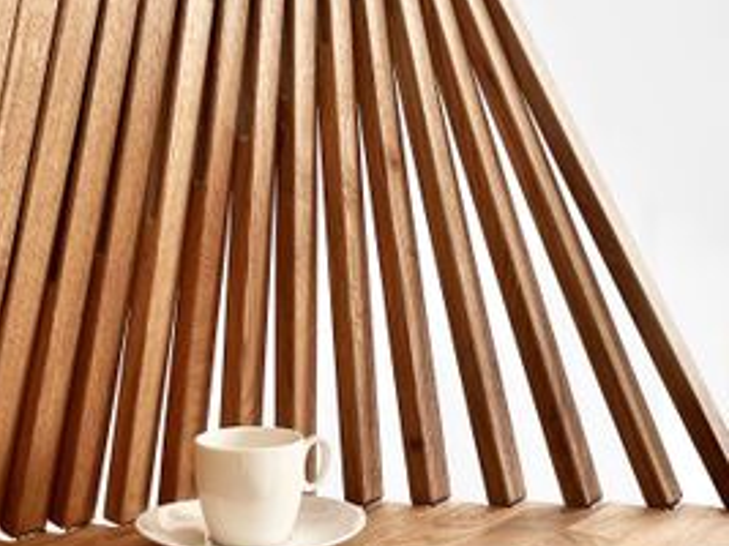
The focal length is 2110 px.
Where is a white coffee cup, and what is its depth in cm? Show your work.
Pixel: (255, 481)
Edge pixels: (206, 528), (320, 438)
Apparent size = sqrt((320 - 206)^2 + (528 - 438)^2) = 145 px
Actual size: about 9.1 cm
Depth = focal length * actual size / apparent size = 2110 * 9.1 / 145 = 132.4 cm
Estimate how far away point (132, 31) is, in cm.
142.7
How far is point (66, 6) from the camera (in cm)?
137.1
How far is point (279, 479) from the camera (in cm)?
132.0
